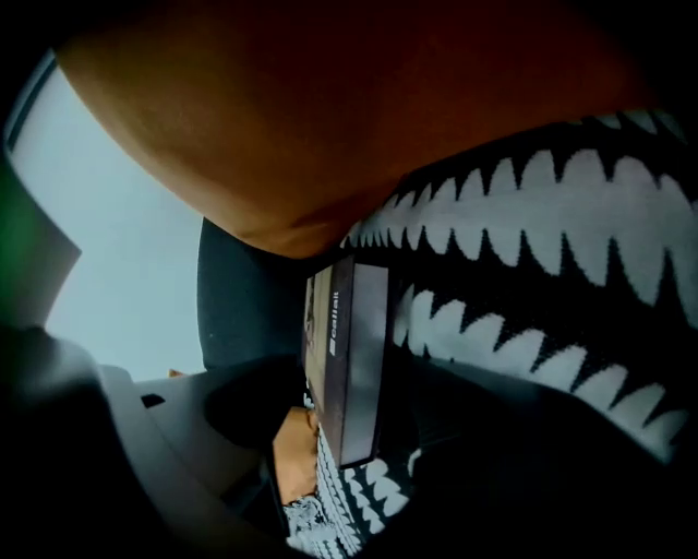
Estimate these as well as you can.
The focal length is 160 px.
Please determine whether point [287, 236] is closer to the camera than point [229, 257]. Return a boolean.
True
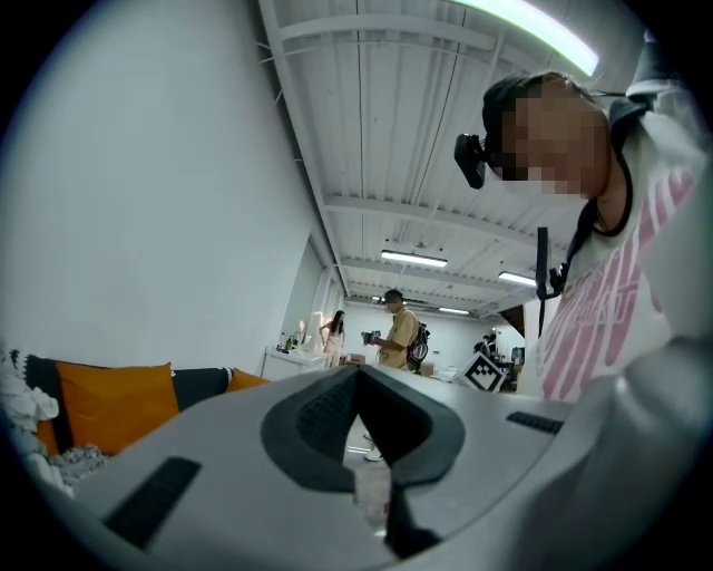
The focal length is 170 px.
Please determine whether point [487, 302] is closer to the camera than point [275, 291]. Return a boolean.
False
